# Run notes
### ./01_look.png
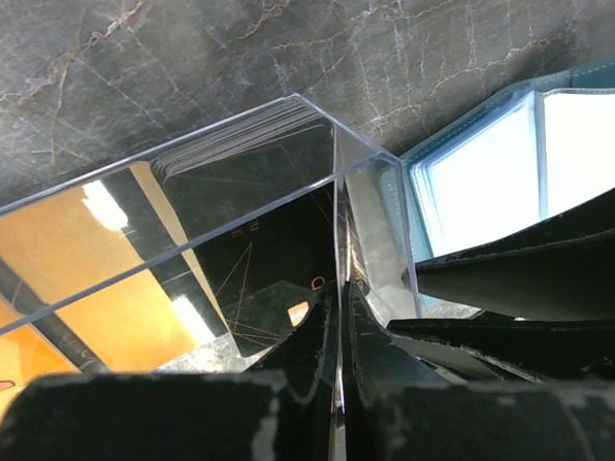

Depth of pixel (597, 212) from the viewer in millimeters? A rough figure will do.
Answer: 106 mm
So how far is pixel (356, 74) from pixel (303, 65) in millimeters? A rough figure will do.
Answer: 22 mm
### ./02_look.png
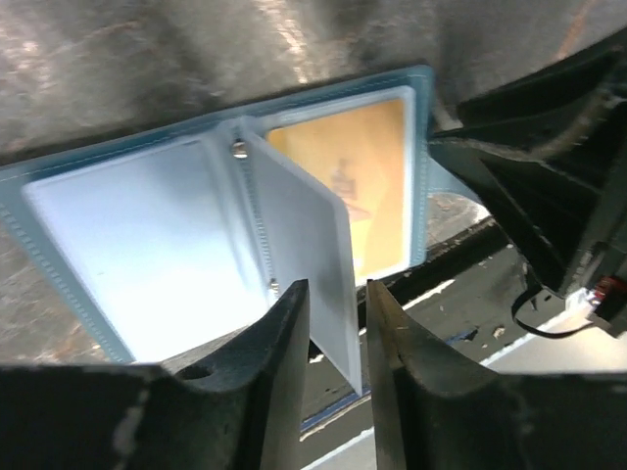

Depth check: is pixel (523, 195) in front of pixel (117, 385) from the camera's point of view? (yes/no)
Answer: No
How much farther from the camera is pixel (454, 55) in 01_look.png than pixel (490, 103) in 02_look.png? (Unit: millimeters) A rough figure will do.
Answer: 24 mm
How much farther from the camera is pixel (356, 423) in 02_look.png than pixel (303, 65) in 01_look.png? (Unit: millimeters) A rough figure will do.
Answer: 153 mm
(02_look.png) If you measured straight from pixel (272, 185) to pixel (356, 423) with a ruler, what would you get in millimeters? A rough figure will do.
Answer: 232 mm
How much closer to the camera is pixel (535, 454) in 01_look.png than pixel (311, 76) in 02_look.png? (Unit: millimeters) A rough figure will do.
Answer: 124 mm
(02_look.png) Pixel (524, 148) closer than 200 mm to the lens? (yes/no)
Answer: Yes
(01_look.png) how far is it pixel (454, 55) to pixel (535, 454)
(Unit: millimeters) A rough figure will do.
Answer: 179 mm
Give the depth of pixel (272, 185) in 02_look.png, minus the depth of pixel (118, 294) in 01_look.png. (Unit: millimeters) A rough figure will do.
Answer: -25 mm
